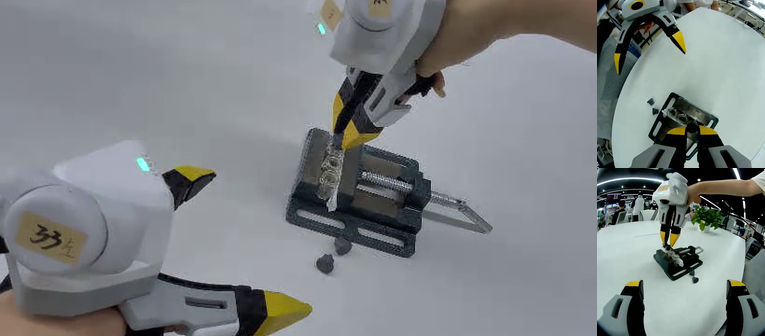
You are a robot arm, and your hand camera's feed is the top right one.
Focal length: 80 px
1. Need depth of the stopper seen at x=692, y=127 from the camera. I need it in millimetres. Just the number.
109
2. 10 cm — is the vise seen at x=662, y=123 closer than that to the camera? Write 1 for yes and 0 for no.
0
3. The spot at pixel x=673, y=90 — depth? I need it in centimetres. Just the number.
20.0
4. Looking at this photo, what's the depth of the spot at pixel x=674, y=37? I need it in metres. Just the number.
0.137
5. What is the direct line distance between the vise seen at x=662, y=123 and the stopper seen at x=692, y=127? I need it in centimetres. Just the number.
10.2
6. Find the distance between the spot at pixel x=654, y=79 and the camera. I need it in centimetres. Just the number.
21.7
